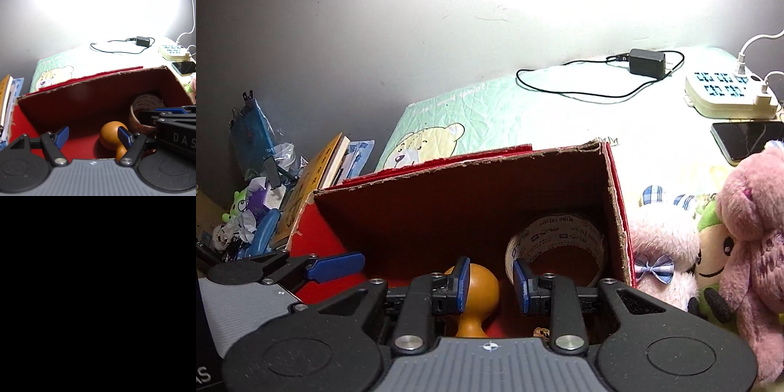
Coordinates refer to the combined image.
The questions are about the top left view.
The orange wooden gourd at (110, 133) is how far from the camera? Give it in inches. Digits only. 7.6
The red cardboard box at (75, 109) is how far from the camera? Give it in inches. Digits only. 8.8
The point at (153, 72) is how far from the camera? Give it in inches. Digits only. 7.5
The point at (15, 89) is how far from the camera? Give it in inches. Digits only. 15.4
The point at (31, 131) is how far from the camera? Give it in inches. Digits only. 7.7
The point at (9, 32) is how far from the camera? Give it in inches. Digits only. 12.7
